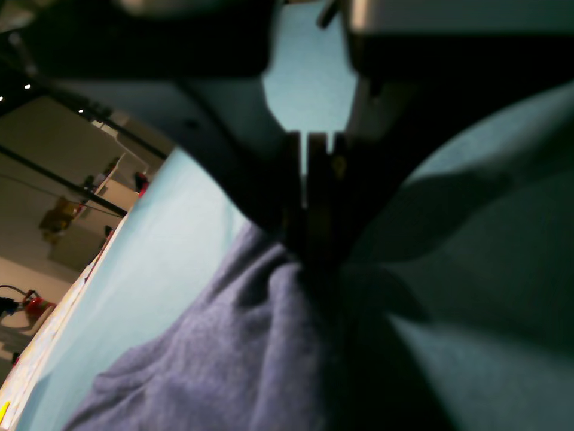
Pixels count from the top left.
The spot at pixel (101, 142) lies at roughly 468.8 centimeters from the camera.
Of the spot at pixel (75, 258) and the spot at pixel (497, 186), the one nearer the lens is the spot at pixel (497, 186).
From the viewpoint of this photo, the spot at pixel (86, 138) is 459.8 centimeters away.
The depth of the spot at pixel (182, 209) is 37.6 centimeters.
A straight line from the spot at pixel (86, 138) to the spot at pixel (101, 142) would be 16.6 centimeters long.
